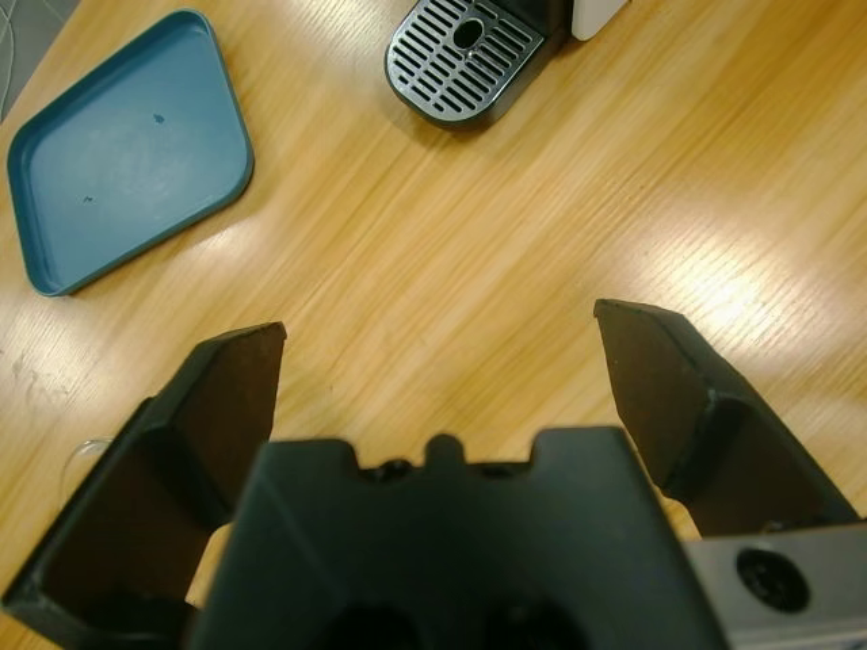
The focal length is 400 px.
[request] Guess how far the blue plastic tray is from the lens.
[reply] 32.2 cm
